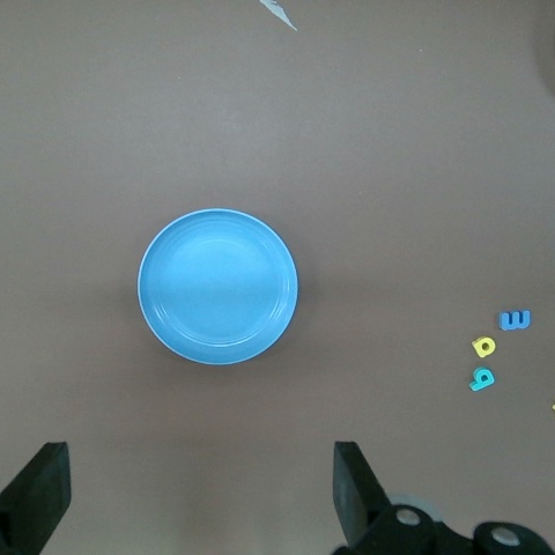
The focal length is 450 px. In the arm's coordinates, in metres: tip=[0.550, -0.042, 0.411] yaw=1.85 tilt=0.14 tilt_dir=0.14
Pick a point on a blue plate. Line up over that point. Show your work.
Blue plate: at (219, 274)
Where the gripper would land: (228, 259)
Offset right in the picture: about -0.013 m
Offset up in the picture: about -0.019 m
Picture right, in the arm's axes = (cos(yaw), sin(yaw)) = (cos(1.85), sin(1.85)) = (-0.276, 0.961)
Picture up, in the arm's axes = (-sin(yaw), cos(yaw)) = (-0.961, -0.276)
Move = offset right * picture right + offset up * picture up = -0.013 * (-0.276, 0.961) + (-0.019) * (-0.961, -0.276) = (0.022, -0.007) m
Goal = tip + move = (0.550, -0.042) + (0.022, -0.007) = (0.572, -0.049) m
Distance to move = sqrt(0.022^2 + (-0.007)^2) = 0.023 m
Lined up to begin with (within 0.02 m)? 0.023 >= 0.02, so no
